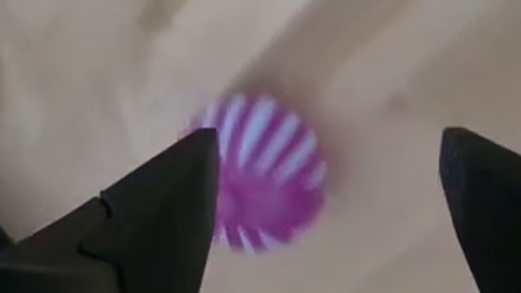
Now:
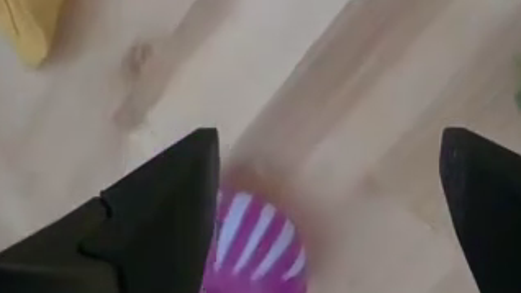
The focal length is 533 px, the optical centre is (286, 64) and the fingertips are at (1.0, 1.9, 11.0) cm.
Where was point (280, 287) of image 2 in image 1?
[300, 195]
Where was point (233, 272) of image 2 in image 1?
[255, 171]
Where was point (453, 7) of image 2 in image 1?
out of view
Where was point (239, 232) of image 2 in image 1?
[264, 135]
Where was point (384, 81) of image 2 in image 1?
out of view
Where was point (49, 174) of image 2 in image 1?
[69, 71]
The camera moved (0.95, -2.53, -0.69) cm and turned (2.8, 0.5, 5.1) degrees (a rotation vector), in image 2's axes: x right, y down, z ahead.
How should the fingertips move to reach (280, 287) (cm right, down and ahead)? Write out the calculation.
Match in image 1: (300, 195)
Lens distortion: small
Without the rotation = (300, 195) rotated by (-2.8, -0.5, -5.1) degrees = (308, 221)
Parallax in y = 221 - 287 = -66 px
Pixels from centre = 221 - 64 = 157 px
Depth = (focal length × move down - pixels from centre × move ahead) / parallax = (533 × (-2.53) - 157 × (-0.69)) / (-66) = (-1348.49 - (-108.33)) / (-66) = -1240.16 / (-66) = 18.8 cm
Right of the camera = (x - centre x) × depth / focal length = (280 - 286) × 18.8 / 533 = -0.2 cm
Down from the camera = (y - centre y) × depth / focal length = (287 - 64) × 18.8 / 533 = 7.9 cm
Offset = (right, down, depth) - fingertips = (-0.2, 7.9, 18.8) - (1.0, 1.9, 11.0) = (-1.2, 6.0, 7.8) cm
Would closing now pinch that exact spot? no
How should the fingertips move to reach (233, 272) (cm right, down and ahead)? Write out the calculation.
Match in image 1: (255, 171)
Lens distortion: small
Without the rotation = (255, 171) rotated by (-2.8, -0.5, -5.1) degrees = (261, 201)
Parallax in y = 201 - 272 = -71 px
Pixels from centre = 201 - 64 = 137 px
Depth = (focal length × move down - pixels from centre × move ahead) / parallax = (533 × (-2.53) - 137 × (-0.69)) / (-71) = (-1348.49 - (-94.53)) / (-71) = -1253.96 / (-71) = 17.7 cm
Right of the camera = (x - centre x) × depth / focal length = (233 - 286) × 17.7 / 533 = -1.8 cm
Down from the camera = (y - centre y) × depth / focal length = (272 - 64) × 17.7 / 533 = 6.9 cm
Offset = (right, down, depth) - fingertips = (-1.8, 6.9, 17.7) - (1.0, 1.9, 11.0) = (-2.8, 5.0, 6.7) cm
Would closing now pinch that exact spot? no
